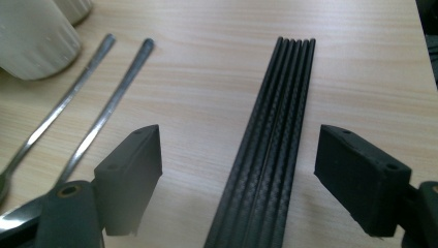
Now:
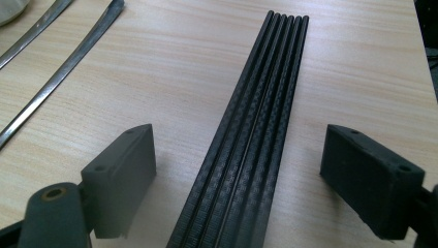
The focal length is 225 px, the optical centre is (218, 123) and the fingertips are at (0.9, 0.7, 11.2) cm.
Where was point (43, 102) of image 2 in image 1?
[98, 133]
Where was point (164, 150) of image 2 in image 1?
[196, 168]
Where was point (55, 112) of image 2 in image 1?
[107, 140]
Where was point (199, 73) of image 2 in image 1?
[221, 99]
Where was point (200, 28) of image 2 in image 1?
[219, 58]
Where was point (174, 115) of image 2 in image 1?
[201, 137]
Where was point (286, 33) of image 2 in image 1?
[295, 56]
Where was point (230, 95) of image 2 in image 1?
[249, 117]
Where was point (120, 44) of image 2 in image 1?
[153, 79]
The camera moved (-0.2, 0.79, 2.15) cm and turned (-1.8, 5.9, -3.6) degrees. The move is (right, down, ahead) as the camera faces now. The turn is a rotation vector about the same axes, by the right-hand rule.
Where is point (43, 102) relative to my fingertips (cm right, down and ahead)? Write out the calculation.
In image 1: (98, 133)
Lens distortion: small
Corrected for the turn = (98, 133) rotated by (1.8, -5.9, 3.6) degrees = (66, 118)
Parallax in x = 66 - 43 = 23 px
Pixels from centre = 66 - 218 = -152 px
Depth = (focal length · move right - pixels from centre · move ahead) / parallax = (225 · (-0.2) - (-152) · 2.15) / 23 = (-45 - (-326.8)) / 23 = 281.8 / 23 = 12.3 cm
Right of the camera = (x - centre x) · depth / focal length = (43 - 218) · 12.3 / 225 = -9.6 cm
Down from the camera = (y - centre y) · depth / focal length = (102 - 123) · 12.3 / 225 = -1.1 cm
From the fingertips = (right, down, depth) - fingertips = (-9.6, -1.1, 12.3) - (0.9, 0.7, 11.2) = (-10.5, -1.8, 1.1) cm
Is that point where the fingertips would close? no
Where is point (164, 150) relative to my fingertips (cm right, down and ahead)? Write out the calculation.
In image 1: (196, 168)
Lens distortion: small
Corrected for the turn = (196, 168) rotated by (1.8, -5.9, 3.6) degrees = (170, 159)
Parallax in y = 159 - 150 = 9 px, too small to triangulate
Depth by eye ≈ 10.8 cm
Right of the camera = (x - centre x) · depth / focal length = (164 - 218) · 10.8 / 225 = -2.6 cm
Down from the camera = (y - centre y) · depth / focal length = (150 - 123) · 10.8 / 225 = 1.3 cm
From the fingertips = (right, down, depth) - fingertips = (-2.6, 1.3, 10.8) - (0.9, 0.7, 11.2) = (-3.5, 0.6, -0.4) cm
Is that point where the fingertips would close? maybe
